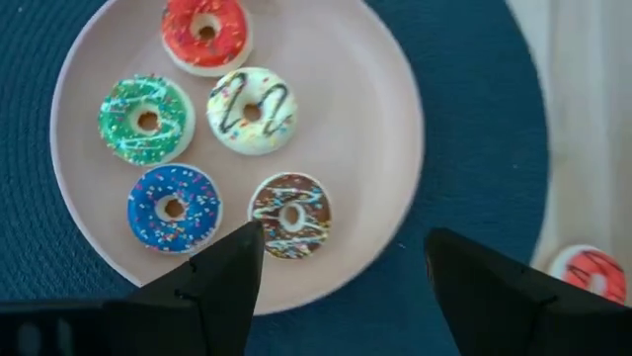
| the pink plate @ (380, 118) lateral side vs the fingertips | Right |
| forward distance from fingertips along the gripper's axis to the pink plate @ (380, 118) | 97 millimeters |
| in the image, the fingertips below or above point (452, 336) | Above |
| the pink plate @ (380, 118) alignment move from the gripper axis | Right by 27 millimeters, up by 26 millimeters |
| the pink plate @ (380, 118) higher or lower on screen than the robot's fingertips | Higher |
